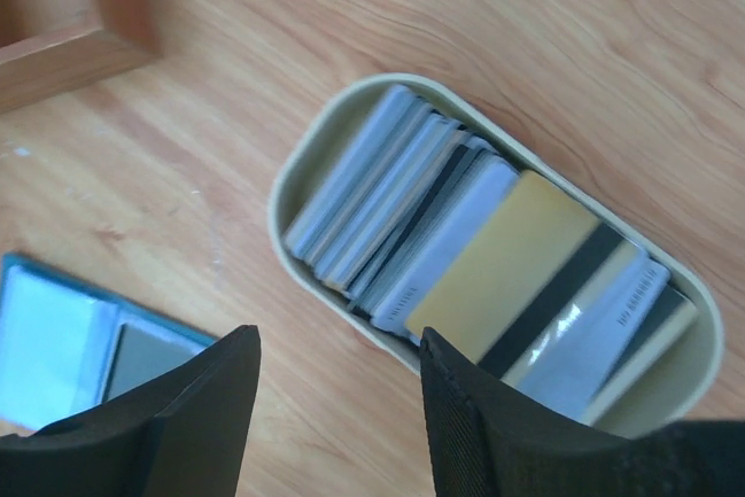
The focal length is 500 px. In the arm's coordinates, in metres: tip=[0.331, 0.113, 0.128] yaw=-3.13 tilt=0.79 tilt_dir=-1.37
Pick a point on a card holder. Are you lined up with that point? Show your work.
Card holder: at (45, 338)
Going straight down, the gripper lands at: (372, 302)
Error right in the image ~ -0.200 m
Error up in the image ~ -0.033 m
Image right, in the arm's axes = (cos(yaw), sin(yaw)) = (cos(-3.13), sin(-3.13)) = (-1.000, -0.012)
Image up, in the arm's axes = (-sin(yaw), cos(yaw)) = (0.012, -1.000)
Move = error right * image right + error up * image up = -0.200 * (-1.000, -0.012) + (-0.033) * (0.012, -1.000) = (0.200, 0.035) m
Goal = tip + move = (0.331, 0.113) + (0.200, 0.035) = (0.531, 0.148) m
Distance to move = sqrt(0.200**2 + 0.035**2) = 0.203 m
Lined up (within 0.02 m)? 0.203 >= 0.02, so no
